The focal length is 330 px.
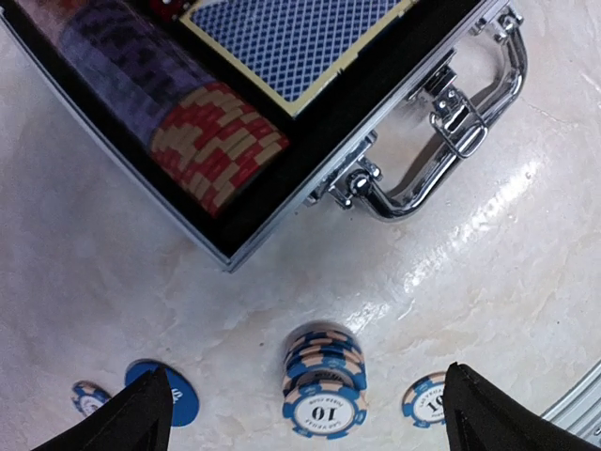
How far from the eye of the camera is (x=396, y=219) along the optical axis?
0.433 feet

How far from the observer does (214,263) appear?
0.15 metres

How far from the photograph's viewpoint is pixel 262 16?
107 millimetres

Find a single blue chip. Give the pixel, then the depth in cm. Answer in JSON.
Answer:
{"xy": [427, 399], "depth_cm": 15.8}

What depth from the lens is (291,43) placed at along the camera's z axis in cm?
10.9

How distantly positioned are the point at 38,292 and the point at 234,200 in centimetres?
16.4

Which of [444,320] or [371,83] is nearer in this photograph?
[371,83]

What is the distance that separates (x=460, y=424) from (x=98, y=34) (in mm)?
182

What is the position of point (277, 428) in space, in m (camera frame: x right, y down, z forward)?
(-0.014, 0.118, 0.169)

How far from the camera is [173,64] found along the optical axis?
10.0 centimetres

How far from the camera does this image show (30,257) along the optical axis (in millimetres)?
161

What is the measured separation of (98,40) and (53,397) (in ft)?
0.82

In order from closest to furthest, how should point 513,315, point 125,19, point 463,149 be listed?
point 125,19 < point 463,149 < point 513,315

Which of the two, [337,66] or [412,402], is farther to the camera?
[412,402]

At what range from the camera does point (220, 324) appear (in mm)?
159

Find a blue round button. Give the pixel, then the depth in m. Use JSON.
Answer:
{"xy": [186, 407], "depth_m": 0.167}

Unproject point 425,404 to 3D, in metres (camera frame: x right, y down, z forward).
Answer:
(0.069, 0.099, 0.158)

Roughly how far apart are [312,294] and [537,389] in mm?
163

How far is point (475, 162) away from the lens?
13.7 cm
